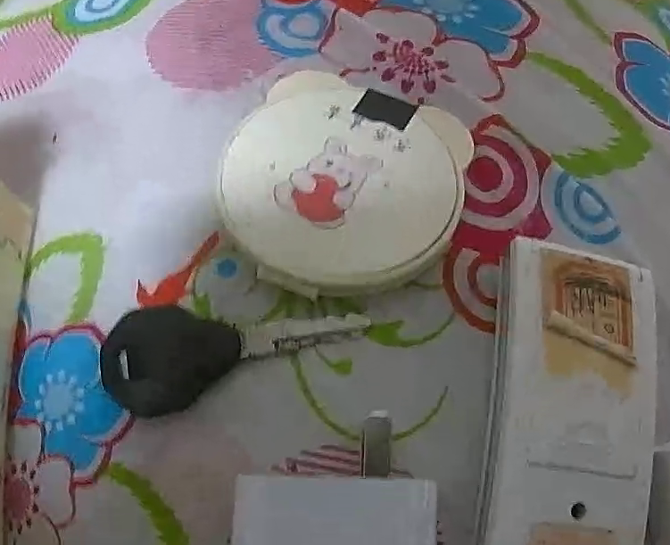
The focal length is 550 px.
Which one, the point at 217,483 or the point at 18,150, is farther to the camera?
the point at 18,150

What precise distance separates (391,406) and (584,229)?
89mm

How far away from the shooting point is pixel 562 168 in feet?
0.584

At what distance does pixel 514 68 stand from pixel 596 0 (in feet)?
0.294

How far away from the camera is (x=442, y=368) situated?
5.79 inches

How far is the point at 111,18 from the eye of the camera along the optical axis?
0.685 ft

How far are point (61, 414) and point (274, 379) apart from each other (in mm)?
62

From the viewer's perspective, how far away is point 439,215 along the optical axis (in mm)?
158

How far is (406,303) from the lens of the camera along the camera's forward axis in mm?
155

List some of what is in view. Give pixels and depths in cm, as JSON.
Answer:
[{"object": "black key", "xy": [173, 360], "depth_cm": 14.1}, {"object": "bear-shaped compact", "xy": [337, 195], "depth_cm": 15.9}, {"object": "long white remote", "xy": [565, 437], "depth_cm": 12.1}]

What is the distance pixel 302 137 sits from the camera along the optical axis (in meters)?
0.168

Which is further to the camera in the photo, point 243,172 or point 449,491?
point 243,172

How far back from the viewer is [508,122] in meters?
0.185

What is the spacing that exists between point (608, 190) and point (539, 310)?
2.91 inches

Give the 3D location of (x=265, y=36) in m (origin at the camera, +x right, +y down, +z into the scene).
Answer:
(-0.024, -0.094, 0.200)

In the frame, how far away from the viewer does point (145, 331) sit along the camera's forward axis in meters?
0.144

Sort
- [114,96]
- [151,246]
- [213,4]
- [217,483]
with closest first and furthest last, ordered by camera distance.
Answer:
1. [217,483]
2. [151,246]
3. [114,96]
4. [213,4]

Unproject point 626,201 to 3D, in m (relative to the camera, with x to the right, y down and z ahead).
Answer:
(0.102, -0.031, 0.175)
